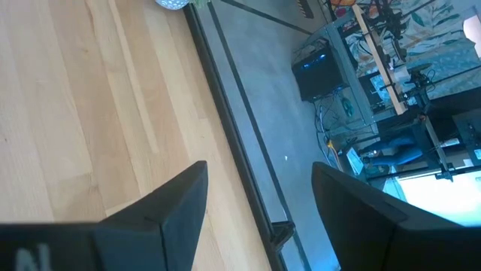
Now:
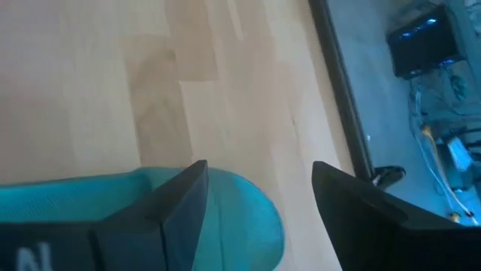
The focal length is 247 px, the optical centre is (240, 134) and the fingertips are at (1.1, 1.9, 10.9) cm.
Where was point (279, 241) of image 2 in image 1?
out of view
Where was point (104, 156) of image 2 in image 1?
out of view
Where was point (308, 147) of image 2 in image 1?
[221, 225]
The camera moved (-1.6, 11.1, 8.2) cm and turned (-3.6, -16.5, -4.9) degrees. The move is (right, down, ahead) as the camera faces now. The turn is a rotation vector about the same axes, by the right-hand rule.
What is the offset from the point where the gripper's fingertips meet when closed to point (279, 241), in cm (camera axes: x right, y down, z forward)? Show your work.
In image 1: out of view, so can't triangulate
Depth by eye ≈ 23.1 cm
Right of the camera = (x − centre x) × depth / focal length = (279 − 240) × 23.1 / 247 = 3.6 cm
Down from the camera = (y − centre y) × depth / focal length = (241 − 134) × 23.1 / 247 = 10.0 cm
Offset = (right, down, depth) − fingertips = (3.6, 10.0, 23.1) − (1.1, 1.9, 10.9) = (2.5, 8.1, 12.2) cm
Between the fingers? no
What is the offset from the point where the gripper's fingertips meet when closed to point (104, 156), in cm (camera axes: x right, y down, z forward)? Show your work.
In image 1: out of view, so can't triangulate
Depth by eye ≈ 19.4 cm
Right of the camera = (x − centre x) × depth / focal length = (104 − 240) × 19.4 / 247 = -10.7 cm
Down from the camera = (y − centre y) × depth / focal length = (156 − 134) × 19.4 / 247 = 1.7 cm
Offset = (right, down, depth) − fingertips = (-10.7, 1.7, 19.4) − (1.1, 1.9, 10.9) = (-11.8, -0.2, 8.5) cm
Between the fingers? no
